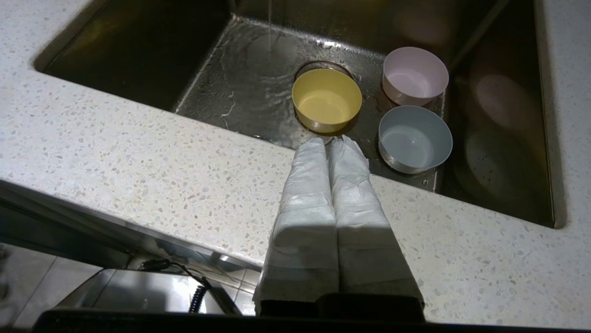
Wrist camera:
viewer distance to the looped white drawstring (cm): looped white drawstring not found
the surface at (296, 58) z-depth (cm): 61.4
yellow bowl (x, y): (327, 99)
